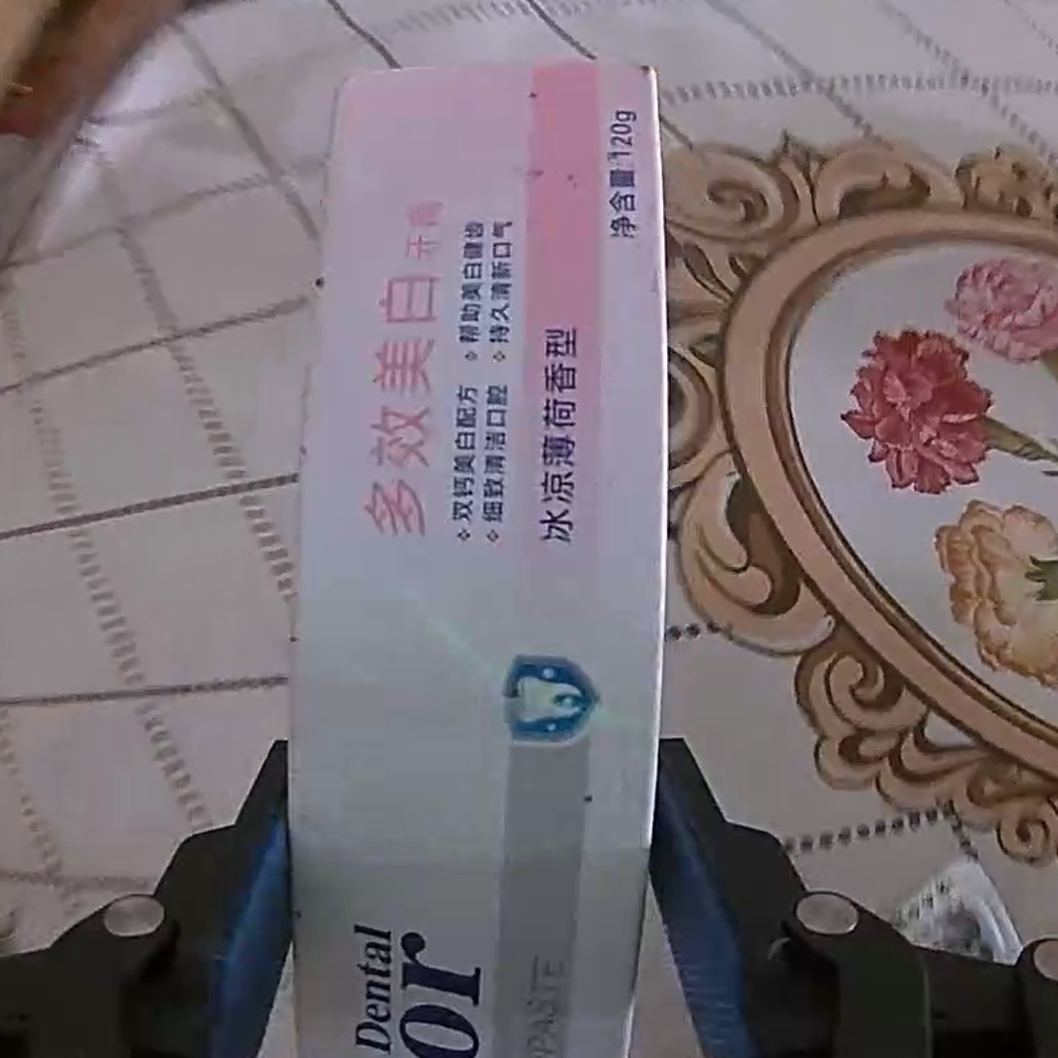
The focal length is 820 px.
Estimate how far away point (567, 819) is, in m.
0.10
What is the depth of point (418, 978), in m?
0.10
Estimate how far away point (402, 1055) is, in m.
0.10
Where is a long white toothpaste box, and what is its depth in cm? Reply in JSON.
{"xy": [480, 478], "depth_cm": 10.1}
